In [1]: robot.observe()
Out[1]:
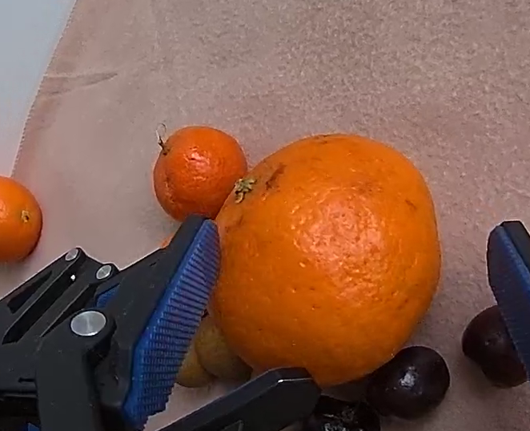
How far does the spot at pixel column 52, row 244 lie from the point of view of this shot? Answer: About 0.324 meters from the camera.
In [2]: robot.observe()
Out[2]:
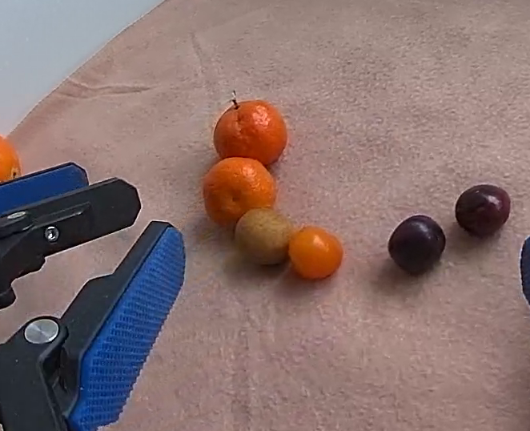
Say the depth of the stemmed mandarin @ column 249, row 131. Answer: 0.257 meters from the camera.
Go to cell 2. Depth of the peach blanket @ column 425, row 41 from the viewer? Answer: 0.284 meters or so.
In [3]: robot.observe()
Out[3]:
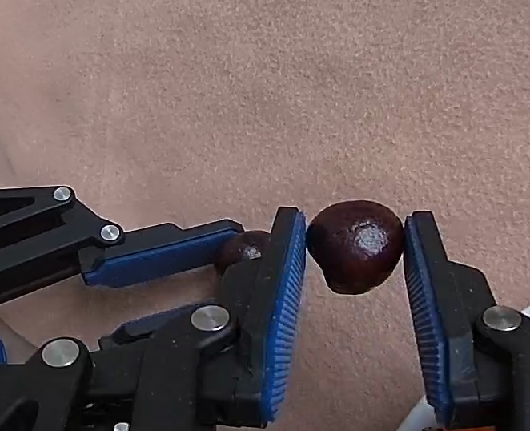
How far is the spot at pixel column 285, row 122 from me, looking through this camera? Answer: The camera is 0.197 meters from the spot at pixel column 285, row 122.
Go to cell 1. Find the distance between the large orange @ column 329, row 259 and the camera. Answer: 0.112 meters or so.
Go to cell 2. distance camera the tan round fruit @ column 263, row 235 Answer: It's 0.224 meters away.
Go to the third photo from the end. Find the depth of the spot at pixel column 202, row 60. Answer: Looks like 0.232 meters.
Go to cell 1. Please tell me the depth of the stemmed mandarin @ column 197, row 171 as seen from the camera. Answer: Depth: 0.188 meters.
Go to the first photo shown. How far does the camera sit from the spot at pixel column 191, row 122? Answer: That's 0.232 meters.
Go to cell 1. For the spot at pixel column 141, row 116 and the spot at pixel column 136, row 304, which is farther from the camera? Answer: The spot at pixel column 141, row 116, it's more distant.
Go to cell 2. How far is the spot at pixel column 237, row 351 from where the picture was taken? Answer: 0.215 meters.
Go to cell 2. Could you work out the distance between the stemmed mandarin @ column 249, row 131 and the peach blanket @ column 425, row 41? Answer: Around 0.128 meters, point to point.
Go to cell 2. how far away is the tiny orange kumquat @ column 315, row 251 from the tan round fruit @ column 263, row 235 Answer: Best guess: 0.026 meters.
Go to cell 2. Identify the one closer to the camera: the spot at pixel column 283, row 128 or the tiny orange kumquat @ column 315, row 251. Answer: Closer: the tiny orange kumquat @ column 315, row 251
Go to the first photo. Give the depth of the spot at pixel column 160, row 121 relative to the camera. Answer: Around 0.249 meters.
